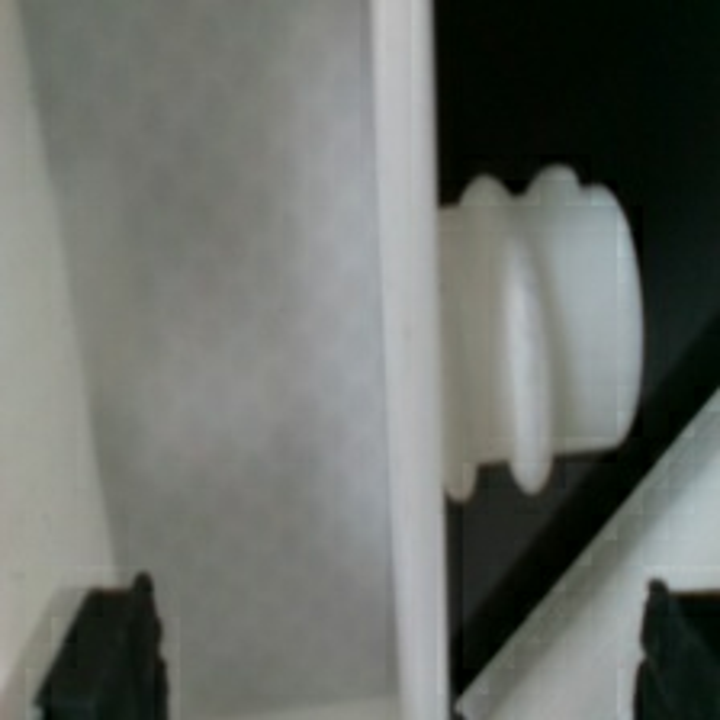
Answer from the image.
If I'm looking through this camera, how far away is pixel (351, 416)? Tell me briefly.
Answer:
Roughly 10.3 cm.
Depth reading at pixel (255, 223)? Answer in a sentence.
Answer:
Its depth is about 9.5 cm.
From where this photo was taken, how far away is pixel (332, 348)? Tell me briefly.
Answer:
Around 10.0 cm.
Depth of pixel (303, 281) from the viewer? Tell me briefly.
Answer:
Close to 9.8 cm.
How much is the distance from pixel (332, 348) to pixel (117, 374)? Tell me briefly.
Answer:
Estimated: 3.8 cm.
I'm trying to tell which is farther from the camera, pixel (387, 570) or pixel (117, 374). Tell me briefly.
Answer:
Probably pixel (387, 570).
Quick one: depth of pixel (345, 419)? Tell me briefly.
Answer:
Roughly 10.3 cm.
